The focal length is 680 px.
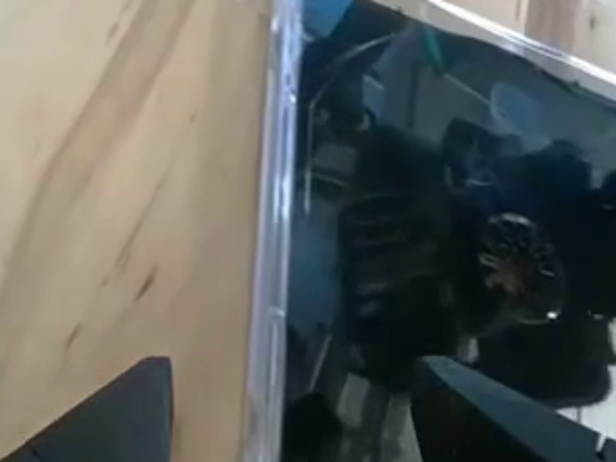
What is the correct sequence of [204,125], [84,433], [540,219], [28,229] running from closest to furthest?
1. [84,433]
2. [28,229]
3. [204,125]
4. [540,219]

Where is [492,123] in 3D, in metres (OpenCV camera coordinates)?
(0.047, -0.027, 0.183)

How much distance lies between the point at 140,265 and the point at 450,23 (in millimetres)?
115

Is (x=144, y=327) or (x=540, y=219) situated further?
(x=540, y=219)

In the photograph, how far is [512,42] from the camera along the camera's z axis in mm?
201

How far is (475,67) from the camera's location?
18.8 centimetres

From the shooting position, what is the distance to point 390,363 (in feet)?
0.457

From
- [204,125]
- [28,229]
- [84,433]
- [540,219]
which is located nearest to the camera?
[84,433]

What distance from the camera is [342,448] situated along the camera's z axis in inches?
4.99

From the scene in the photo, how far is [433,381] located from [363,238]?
0.178ft

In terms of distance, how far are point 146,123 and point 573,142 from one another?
0.122 meters

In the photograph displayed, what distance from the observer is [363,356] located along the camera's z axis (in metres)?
0.137

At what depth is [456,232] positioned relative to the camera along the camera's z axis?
0.532 feet

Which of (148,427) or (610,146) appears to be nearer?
(148,427)

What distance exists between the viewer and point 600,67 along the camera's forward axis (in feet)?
0.714

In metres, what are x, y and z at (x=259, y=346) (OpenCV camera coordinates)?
(-0.009, 0.022, 0.126)

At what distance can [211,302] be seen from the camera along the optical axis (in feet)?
0.410

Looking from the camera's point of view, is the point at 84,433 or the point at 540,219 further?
the point at 540,219

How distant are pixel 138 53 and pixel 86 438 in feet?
0.290

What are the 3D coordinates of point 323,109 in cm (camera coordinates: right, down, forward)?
(0.3, -2.7, 15.6)

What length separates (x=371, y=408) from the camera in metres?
0.133

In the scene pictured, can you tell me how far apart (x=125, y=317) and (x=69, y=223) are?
20 millimetres
